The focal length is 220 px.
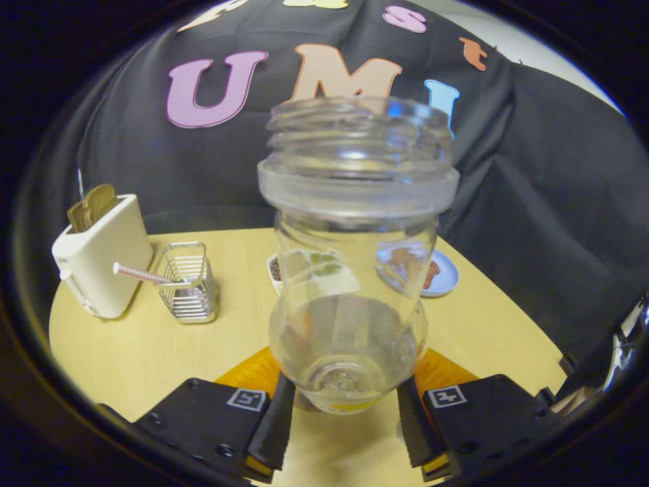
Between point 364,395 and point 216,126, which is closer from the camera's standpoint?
point 364,395

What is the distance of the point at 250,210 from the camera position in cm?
66.1

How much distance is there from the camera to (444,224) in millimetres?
892

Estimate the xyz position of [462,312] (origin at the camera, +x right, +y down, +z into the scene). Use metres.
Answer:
(0.269, 0.157, 0.357)

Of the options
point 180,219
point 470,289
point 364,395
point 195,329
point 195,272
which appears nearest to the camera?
point 364,395

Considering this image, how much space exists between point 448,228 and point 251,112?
939 millimetres

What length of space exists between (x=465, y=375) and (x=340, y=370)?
0.199ft

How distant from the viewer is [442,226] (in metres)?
0.89

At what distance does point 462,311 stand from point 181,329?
0.50 m

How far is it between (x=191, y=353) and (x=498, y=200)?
1193 millimetres

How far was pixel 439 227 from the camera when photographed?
887mm

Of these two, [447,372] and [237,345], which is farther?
[237,345]

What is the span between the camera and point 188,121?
0.43 metres

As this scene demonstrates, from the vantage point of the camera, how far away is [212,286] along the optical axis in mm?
308

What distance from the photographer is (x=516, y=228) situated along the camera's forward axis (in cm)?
70.3

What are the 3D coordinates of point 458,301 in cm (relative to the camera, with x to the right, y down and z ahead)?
(28.0, 13.9, 39.0)

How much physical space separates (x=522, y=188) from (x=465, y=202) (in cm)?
30.2

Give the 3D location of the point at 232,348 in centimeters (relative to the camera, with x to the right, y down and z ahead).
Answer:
(-12.6, 15.6, 24.4)

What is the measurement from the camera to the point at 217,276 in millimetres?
367

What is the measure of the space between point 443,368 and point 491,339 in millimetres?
348

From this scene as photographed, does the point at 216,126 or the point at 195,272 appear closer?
the point at 195,272

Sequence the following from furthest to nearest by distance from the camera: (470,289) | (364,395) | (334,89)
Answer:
1. (334,89)
2. (470,289)
3. (364,395)

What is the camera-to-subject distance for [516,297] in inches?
27.58
